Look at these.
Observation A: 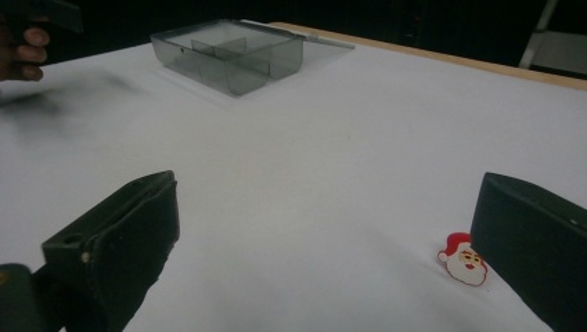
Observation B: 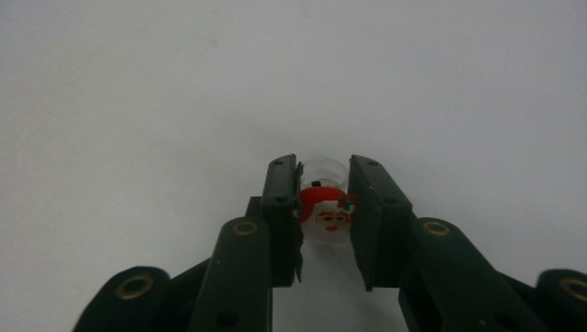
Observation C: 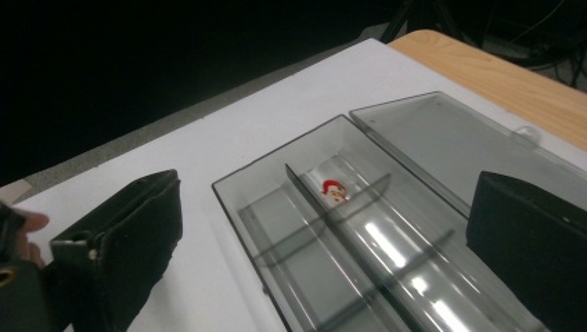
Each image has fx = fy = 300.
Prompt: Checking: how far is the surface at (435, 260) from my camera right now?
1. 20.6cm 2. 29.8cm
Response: 1

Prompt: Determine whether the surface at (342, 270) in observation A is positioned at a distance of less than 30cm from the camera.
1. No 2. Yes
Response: 2

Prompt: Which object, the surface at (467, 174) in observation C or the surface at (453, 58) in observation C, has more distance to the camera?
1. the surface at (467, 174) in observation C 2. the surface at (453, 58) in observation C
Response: 2

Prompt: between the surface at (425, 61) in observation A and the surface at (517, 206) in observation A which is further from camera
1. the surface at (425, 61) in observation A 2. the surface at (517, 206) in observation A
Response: 1

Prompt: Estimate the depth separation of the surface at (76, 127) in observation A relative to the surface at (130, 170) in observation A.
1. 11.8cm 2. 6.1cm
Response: 2

